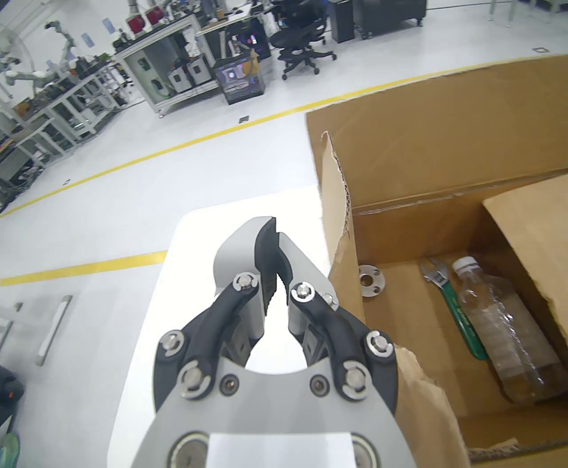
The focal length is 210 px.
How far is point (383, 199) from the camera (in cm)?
25.7
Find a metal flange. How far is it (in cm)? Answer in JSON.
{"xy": [372, 280], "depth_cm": 35.4}
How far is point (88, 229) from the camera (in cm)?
187.8
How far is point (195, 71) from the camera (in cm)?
256.5
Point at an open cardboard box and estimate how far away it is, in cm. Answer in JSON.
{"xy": [420, 146], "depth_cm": 22.1}
